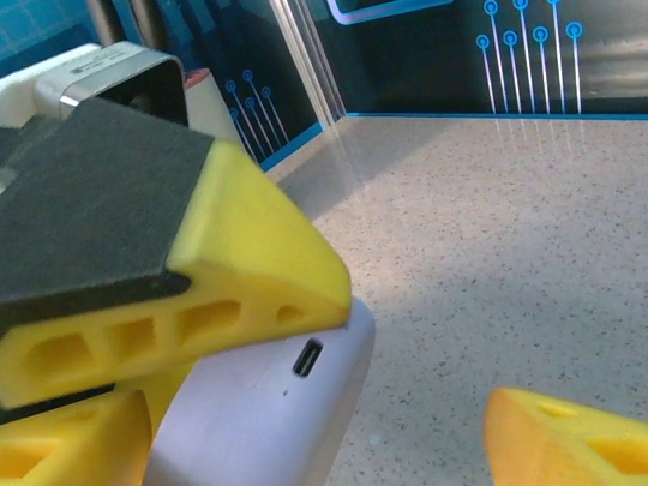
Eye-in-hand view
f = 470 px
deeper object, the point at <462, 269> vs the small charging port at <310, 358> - The point at <462, 269>
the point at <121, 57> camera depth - 14 centimetres
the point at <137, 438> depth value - 9 centimetres
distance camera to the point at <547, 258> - 38 centimetres
